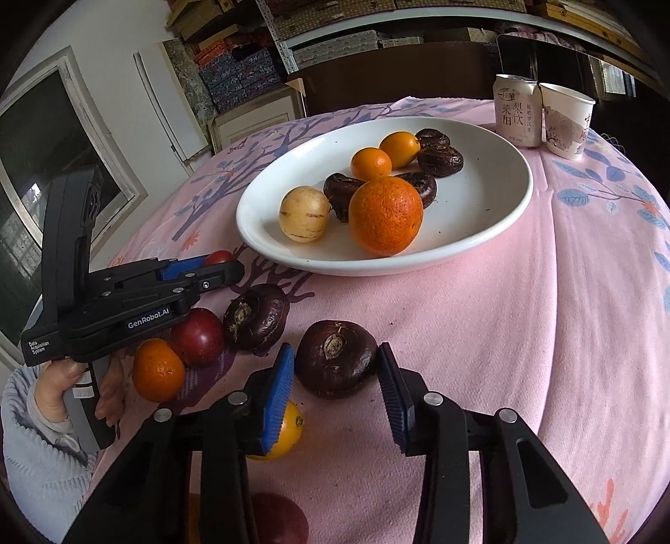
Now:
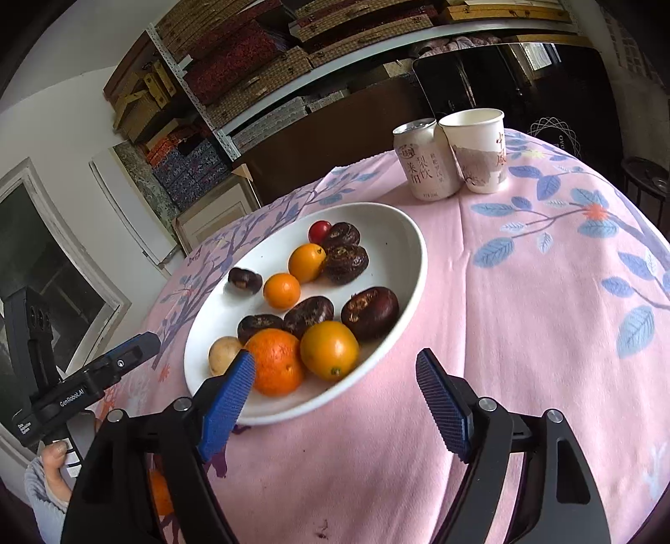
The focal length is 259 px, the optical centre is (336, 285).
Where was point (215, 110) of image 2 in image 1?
[283, 22]
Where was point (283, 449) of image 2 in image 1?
[362, 319]
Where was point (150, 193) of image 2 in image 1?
[191, 91]
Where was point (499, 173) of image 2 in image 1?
[579, 145]
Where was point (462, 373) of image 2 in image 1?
[557, 274]
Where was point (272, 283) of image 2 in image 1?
[365, 154]
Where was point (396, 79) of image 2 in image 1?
[476, 44]
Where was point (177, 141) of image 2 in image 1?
[232, 46]
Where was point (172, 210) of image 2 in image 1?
[211, 111]
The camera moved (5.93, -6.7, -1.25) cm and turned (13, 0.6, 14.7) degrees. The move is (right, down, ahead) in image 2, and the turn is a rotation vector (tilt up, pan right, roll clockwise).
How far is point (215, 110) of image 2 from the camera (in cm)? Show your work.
Match in image 1: (283, 22)
Lens distortion: too large to triangulate
Depth ≈ 91.2 cm
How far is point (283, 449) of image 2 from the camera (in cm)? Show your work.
Match in image 1: (362, 319)
Lens distortion: too large to triangulate
Depth ≈ 15.2 cm
